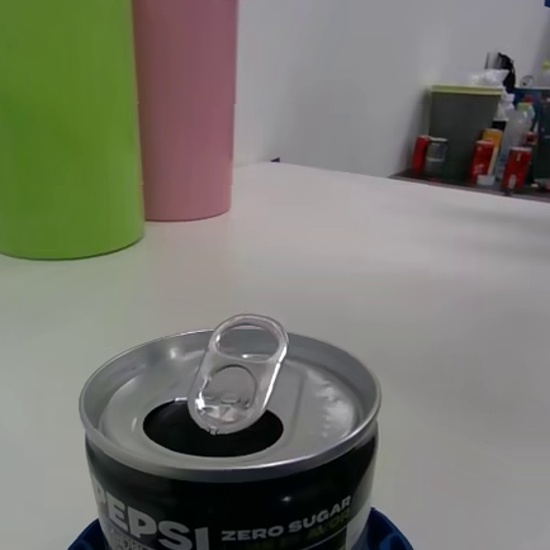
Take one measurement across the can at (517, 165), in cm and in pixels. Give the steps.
True size ≈ 11.5 cm
Opposite edges: (511, 190), (522, 147)
Size in the image = √((522 - 511)² + (190 - 147)²) = 44 px
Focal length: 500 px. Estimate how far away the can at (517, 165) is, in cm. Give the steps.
Distance from the camera = focal length · true size / size in the image = 500 · 11.5 / 44 = 130.7 cm
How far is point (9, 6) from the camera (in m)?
0.343
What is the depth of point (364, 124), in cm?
117.4
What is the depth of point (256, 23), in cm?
76.7
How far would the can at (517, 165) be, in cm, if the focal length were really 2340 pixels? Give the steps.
Distance from the camera = focal length · true size / size in the image = 2340 · 11.5 / 44 = 611.6 cm
